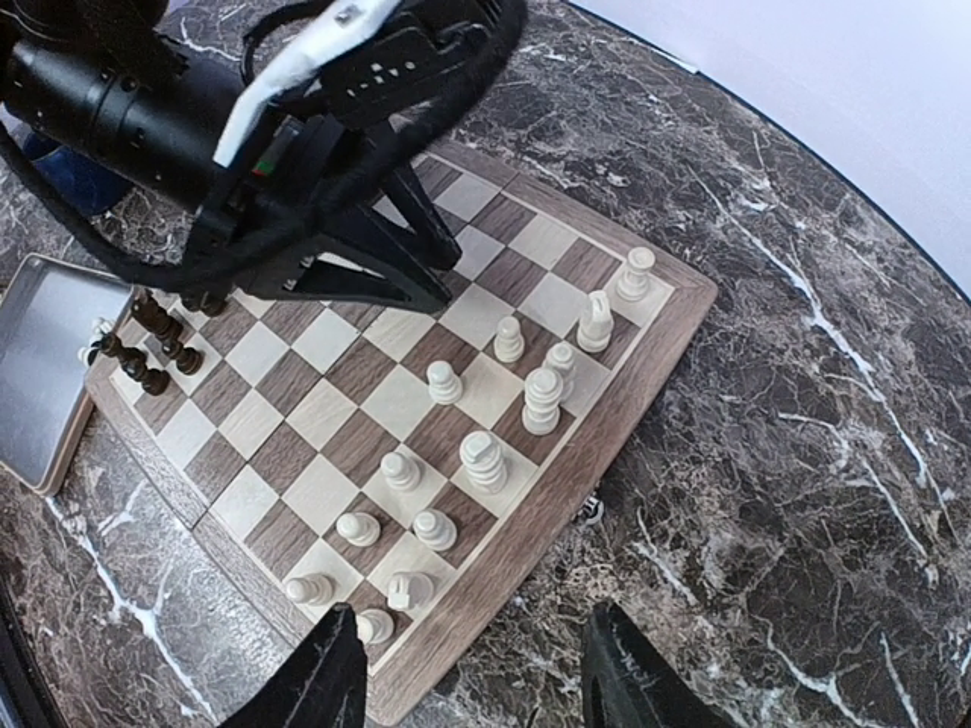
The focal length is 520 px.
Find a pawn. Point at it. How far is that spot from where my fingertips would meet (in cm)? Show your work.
Where the fingertips would meet: pixel (473, 628), depth ~ 9.4 cm
Pawn: pixel (358, 530), depth ~ 22.4 cm
Ahead = object depth - fingertip depth = 22.4 - 9.4 = 13.0 cm
Right of the fingertips ~ -5.1 cm
Down from the fingertips ~ 2.3 cm
Straight-line distance = sqrt(ahead**2 + right**2 + down**2) = sqrt(13.0**2 + (-5.1)**2 + 2.3**2) = 14.2 cm
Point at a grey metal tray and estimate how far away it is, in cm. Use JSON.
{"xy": [52, 304], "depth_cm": 33.5}
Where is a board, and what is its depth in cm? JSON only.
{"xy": [264, 446], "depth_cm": 25.4}
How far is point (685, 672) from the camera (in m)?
0.221
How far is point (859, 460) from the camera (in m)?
0.255
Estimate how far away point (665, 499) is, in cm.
25.8
